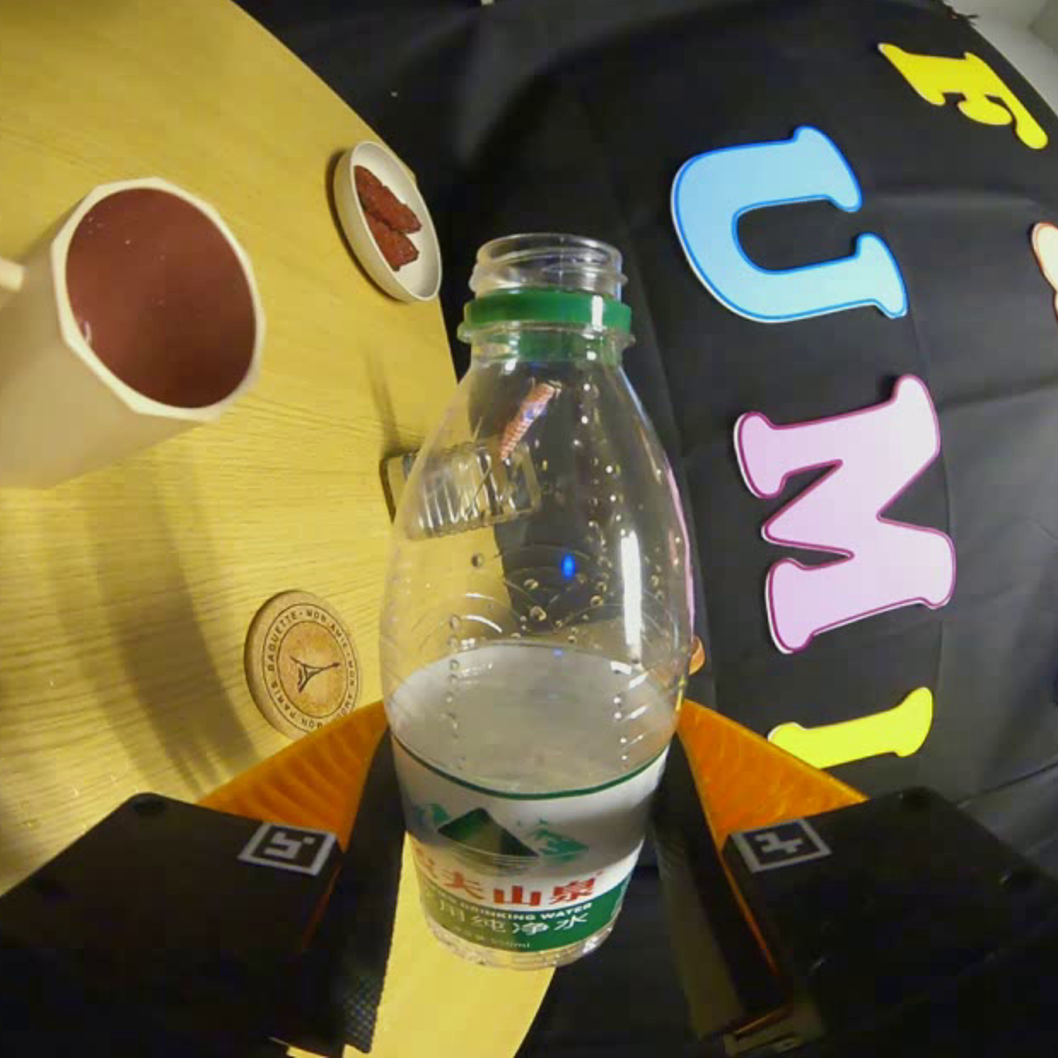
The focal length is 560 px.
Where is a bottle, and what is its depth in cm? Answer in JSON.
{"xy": [540, 594], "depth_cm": 8.9}
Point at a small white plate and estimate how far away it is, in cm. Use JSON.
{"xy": [425, 270], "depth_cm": 61.7}
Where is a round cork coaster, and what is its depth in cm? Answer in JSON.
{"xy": [304, 668], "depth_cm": 26.6}
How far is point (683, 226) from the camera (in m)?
0.669
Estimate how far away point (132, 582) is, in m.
0.189
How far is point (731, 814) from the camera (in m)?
0.078
